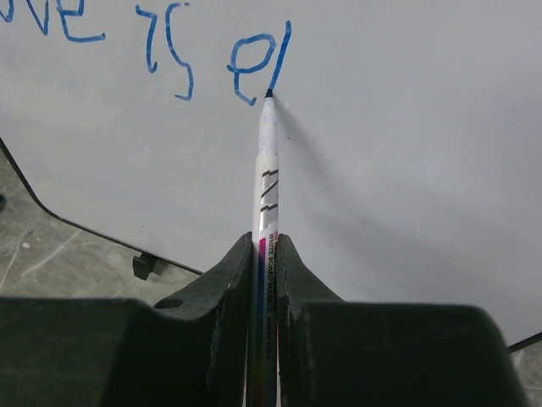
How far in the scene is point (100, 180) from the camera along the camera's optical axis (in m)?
0.255

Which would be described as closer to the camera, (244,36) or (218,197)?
(244,36)

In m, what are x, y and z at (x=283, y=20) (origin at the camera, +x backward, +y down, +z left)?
(-0.133, -0.074, -0.002)

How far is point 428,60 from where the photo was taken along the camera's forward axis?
12.7cm

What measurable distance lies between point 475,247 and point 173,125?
18.9 cm

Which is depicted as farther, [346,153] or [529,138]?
[346,153]

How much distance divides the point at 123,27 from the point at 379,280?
21.9 centimetres

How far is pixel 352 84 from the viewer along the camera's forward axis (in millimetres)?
144

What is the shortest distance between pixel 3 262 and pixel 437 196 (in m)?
0.418

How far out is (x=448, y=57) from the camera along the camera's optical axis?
0.124 metres

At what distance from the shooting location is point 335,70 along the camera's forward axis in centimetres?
14.1

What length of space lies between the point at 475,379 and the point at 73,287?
15.49 inches

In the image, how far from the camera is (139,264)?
306 millimetres

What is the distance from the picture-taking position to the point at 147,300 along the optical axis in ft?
1.090

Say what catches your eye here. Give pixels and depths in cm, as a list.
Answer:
- marker (266, 170): 13.4 cm

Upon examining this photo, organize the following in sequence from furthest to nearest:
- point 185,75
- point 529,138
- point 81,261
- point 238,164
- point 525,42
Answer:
point 81,261 > point 238,164 > point 185,75 > point 529,138 > point 525,42

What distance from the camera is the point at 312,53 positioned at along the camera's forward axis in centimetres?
13.9

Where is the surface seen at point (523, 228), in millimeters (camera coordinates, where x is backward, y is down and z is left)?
(-169, 14, -128)
